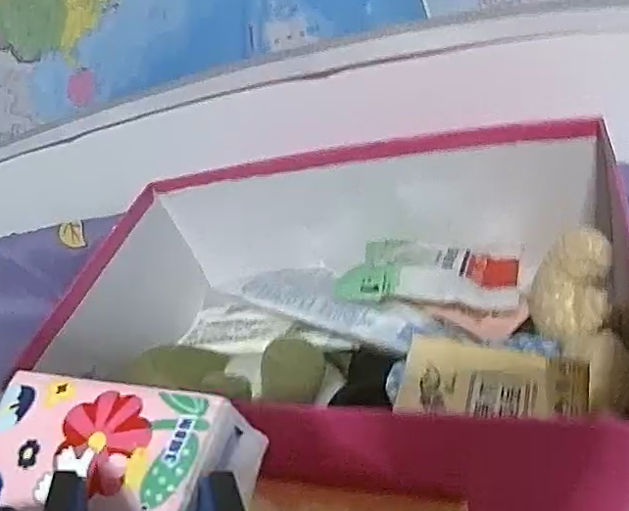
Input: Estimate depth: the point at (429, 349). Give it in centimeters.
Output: approximately 22.6cm
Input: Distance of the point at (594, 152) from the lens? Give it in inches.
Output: approximately 11.1in
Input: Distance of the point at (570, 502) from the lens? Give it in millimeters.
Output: approximately 181mm
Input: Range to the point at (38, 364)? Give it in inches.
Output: approximately 11.3in
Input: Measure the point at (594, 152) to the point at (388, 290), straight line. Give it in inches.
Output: approximately 5.1in
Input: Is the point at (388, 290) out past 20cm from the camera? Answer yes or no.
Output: yes
